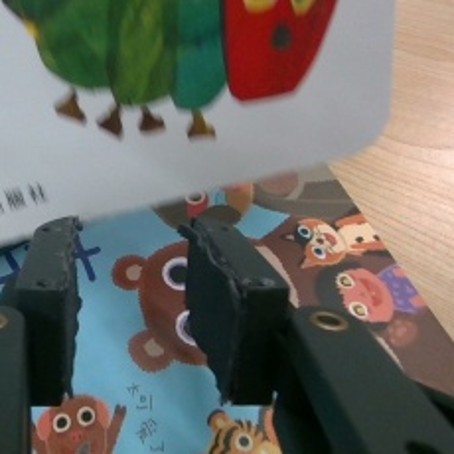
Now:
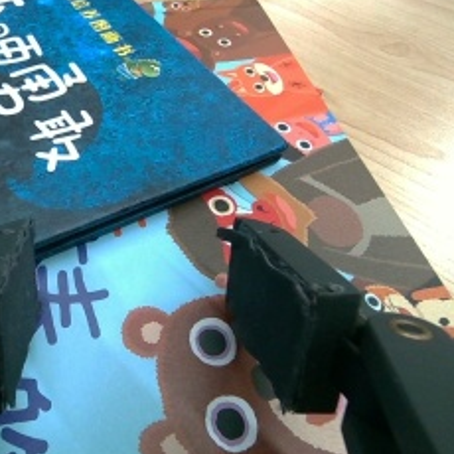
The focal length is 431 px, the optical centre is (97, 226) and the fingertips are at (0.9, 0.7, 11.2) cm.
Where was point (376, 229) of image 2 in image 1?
[308, 178]
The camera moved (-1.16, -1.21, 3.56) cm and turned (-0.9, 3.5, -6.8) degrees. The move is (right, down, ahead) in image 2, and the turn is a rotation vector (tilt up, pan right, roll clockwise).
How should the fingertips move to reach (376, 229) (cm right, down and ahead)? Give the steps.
Match in image 1: (308, 178)
Lens distortion: small
Corrected for the turn = (308, 178) rotated by (0.9, -3.5, 6.8) degrees = (281, 196)
Disparity in x = 281 - 376 = -95 px
Pixels from centre = 281 - 97 = 184 px
Depth = (focal length * move right - pixels from centre * move ahead) / disparity = (431 * (-1.16) - 184 * 3.56) / (-95) = (-499.96 - 655.04) / (-95) = -1155 / (-95) = 12.2 cm
Right of the camera = (x - centre x) * depth / focal length = (376 - 97) * 12.2 / 431 = 7.9 cm
Down from the camera = (y - centre y) * depth / focal length = (229 - 226) * 12.2 / 431 = 0.1 cm
Offset = (right, down, depth) - fingertips = (7.9, 0.1, 12.2) - (0.9, 0.7, 11.2) = (7.0, -0.6, 1.0) cm
Between the fingers? no
